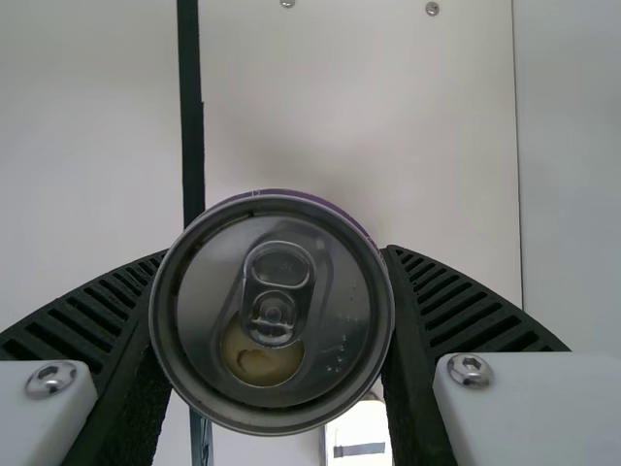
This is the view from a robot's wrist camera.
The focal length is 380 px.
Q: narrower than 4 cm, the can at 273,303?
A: no
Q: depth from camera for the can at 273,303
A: approximately 8 cm
